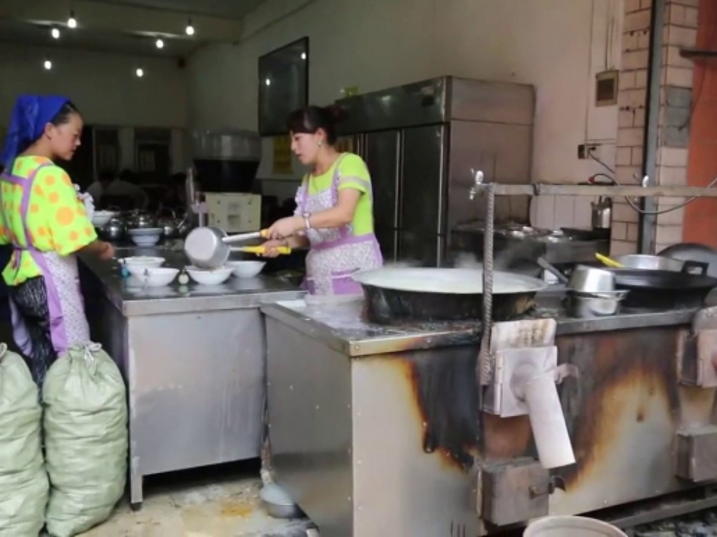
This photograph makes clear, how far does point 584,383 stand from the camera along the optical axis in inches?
85.8

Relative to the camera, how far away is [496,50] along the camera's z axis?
15.1 ft

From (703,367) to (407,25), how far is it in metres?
4.20

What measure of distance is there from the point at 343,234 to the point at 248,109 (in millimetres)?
6664

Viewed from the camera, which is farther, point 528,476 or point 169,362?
point 169,362

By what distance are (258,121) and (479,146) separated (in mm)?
5196

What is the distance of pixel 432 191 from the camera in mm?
4352

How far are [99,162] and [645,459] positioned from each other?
10.8 meters

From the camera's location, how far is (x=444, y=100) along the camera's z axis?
4.15 m

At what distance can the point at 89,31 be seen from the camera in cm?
969

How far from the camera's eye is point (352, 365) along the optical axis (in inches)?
74.3

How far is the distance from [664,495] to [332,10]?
18.9ft

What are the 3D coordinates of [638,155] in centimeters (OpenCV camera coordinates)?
(145, -59, 352)

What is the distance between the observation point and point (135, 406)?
2589mm

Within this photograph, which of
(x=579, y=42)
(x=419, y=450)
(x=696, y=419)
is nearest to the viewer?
(x=419, y=450)

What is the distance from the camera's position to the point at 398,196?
187 inches

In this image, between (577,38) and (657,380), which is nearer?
(657,380)

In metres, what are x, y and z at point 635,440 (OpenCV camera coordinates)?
(0.94, 0.58, 2.30)

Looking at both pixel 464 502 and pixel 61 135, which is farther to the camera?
pixel 61 135

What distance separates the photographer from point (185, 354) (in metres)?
2.65

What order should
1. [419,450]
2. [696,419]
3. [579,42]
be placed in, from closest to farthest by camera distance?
1. [419,450]
2. [696,419]
3. [579,42]

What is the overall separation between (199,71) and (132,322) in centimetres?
953

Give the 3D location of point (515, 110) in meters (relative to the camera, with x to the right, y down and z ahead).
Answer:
(0.97, -0.98, 4.23)
